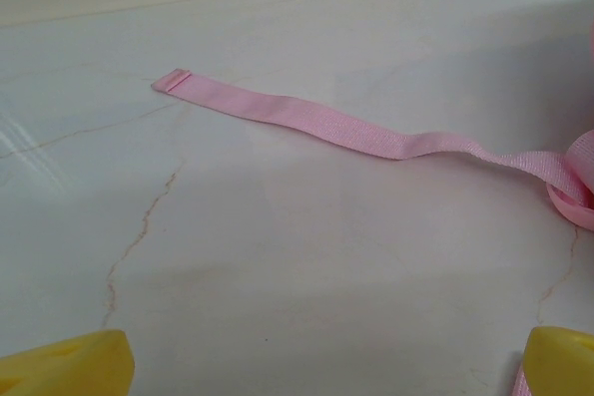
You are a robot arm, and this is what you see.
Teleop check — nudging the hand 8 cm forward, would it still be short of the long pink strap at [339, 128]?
Yes
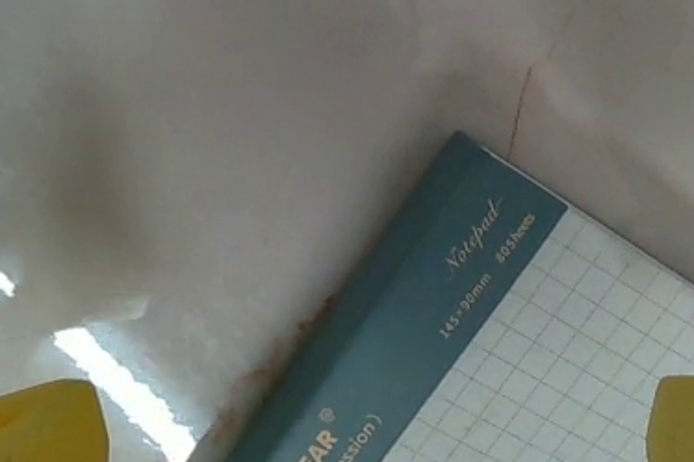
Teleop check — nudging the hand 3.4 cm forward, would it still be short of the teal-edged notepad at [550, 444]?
No
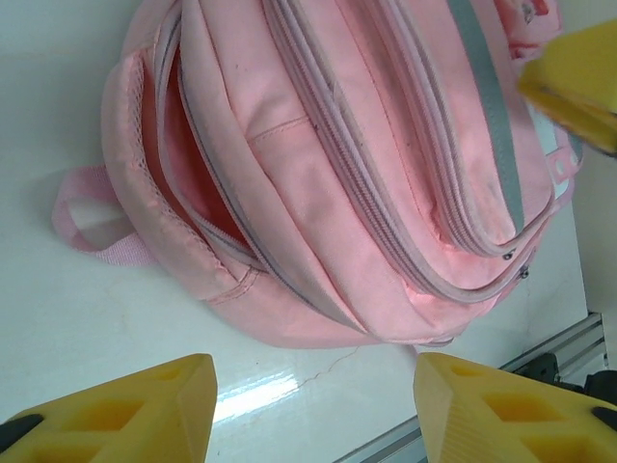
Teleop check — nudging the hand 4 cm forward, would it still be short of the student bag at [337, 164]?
Yes
